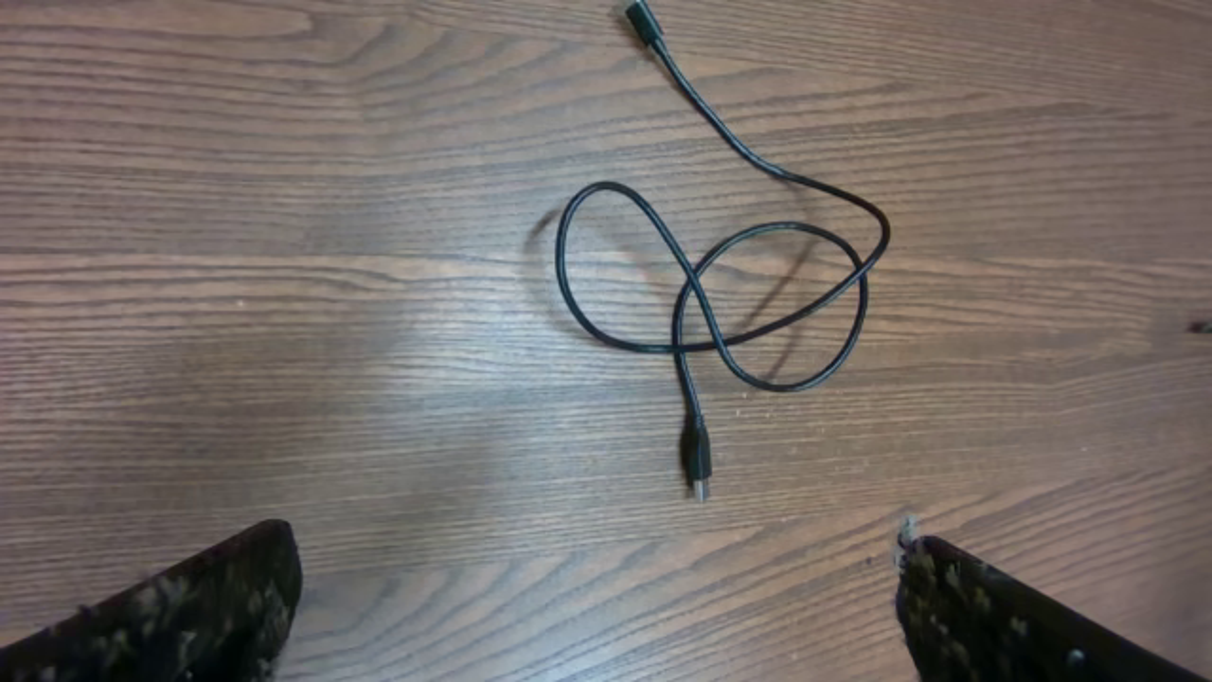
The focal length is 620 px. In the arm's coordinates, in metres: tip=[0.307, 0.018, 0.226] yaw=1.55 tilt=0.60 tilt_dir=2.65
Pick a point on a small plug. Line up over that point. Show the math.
Small plug: at (695, 442)
Spot straight below the gripper: (470, 434)
Error right in the image ≈ 0.126 m
Error up in the image ≈ -0.005 m
Image right, in the arm's axes = (cos(yaw), sin(yaw)) = (cos(1.55), sin(1.55)) = (0.021, 1.000)
Image up, in the arm's axes = (-sin(yaw), cos(yaw)) = (-1.000, 0.021)
Move = error right · image right + error up · image up = 0.126 · (0.021, 1.000) + (-0.005) · (-1.000, 0.021) = (0.008, 0.126) m
New position = tip + move = (0.307, 0.018) + (0.008, 0.126) = (0.315, 0.144) m
Length of the move = √(0.008² + 0.126²) = 0.126 m
Lined up to begin with (within 0.02 m)? 0.126 ≥ 0.02, so no
